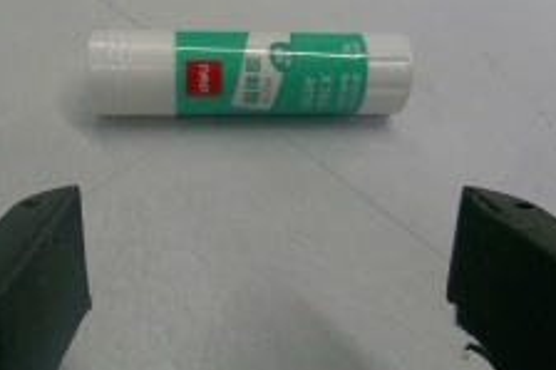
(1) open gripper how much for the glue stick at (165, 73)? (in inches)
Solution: 0.9 in
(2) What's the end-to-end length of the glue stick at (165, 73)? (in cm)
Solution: 9.4 cm
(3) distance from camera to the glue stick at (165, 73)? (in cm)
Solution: 15.6 cm
